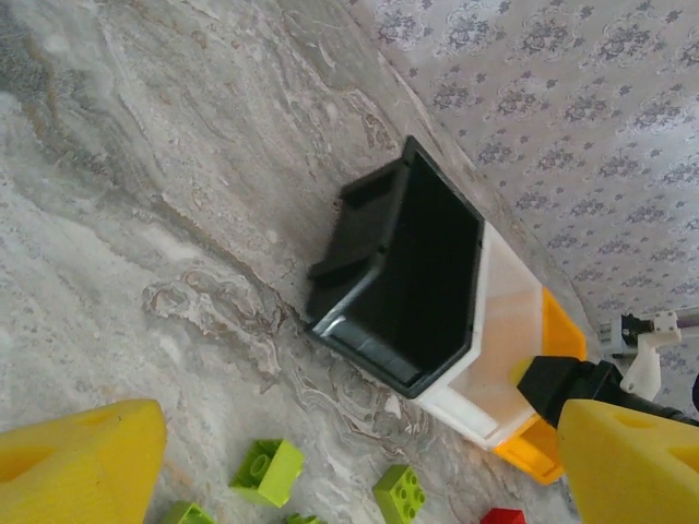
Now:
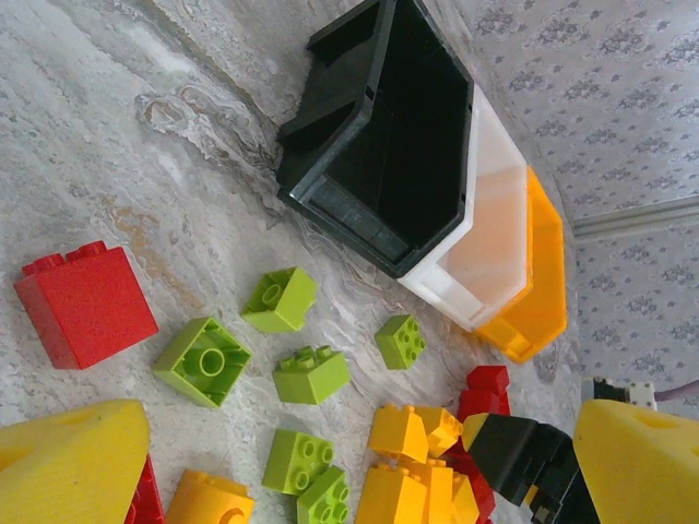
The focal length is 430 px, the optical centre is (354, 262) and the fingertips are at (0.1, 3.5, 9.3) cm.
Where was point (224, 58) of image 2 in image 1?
[227, 238]
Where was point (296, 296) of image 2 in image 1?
[281, 470]
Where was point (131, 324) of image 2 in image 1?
out of view
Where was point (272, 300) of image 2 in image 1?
[259, 473]
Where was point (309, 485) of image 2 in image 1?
out of view
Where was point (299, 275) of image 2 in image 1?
[286, 447]
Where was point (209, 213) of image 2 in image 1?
[203, 386]
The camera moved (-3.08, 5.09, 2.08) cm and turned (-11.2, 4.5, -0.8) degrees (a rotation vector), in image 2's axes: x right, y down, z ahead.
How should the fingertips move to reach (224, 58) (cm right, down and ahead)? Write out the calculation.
In image 1: (227, 238)
Lens distortion: small
Without the rotation = (227, 238) rotated by (11.2, -4.5, 0.8) degrees = (185, 148)
Parallax in y = 148 - 58 = 90 px
Pixels from centre = 148 - 262 = -114 px
Depth = (focal length · move down - pixels from centre · move ahead) / parallax = (430 · 5.09 - (-114) · 2.08) / 90 = (2188.7 - (-237.12)) / 90 = 2425.82 / 90 = 27.0 cm
Right of the camera ≈ -8.3 cm
Down from the camera ≈ -13.0 cm
From the fingertips = (right, down, depth) - fingertips = (-8.3, -13.0, 27.0) - (0.1, 3.5, 9.3) = (-8.4, -16.5, 17.7) cm
Between the fingers? no
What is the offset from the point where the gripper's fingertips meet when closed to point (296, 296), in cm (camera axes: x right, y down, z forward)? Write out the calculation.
In image 1: (281, 470)
Lens distortion: small
Without the rotation = (281, 470) rotated by (11.2, -4.5, 0.8) degrees = (250, 375)
Parallax in y = 375 - 296 = 79 px
Pixels from centre = 375 - 262 = 113 px
Depth = (focal length · move down - pixels from centre · move ahead) / parallax = (430 · 5.09 - 113 · 2.08) / 79 = (2188.7 - 235.04) / 79 = 1953.66 / 79 = 24.7 cm
Right of the camera = (x - centre x) · depth / focal length = (296 - 354) · 24.7 / 430 = -3.3 cm
Down from the camera = (y - centre y) · depth / focal length = (296 - 262) · 24.7 / 430 = 2.0 cm
From the fingertips = (right, down, depth) - fingertips = (-3.3, 2.0, 24.7) - (0.1, 3.5, 9.3) = (-3.4, -1.5, 15.4) cm
Between the fingers? no
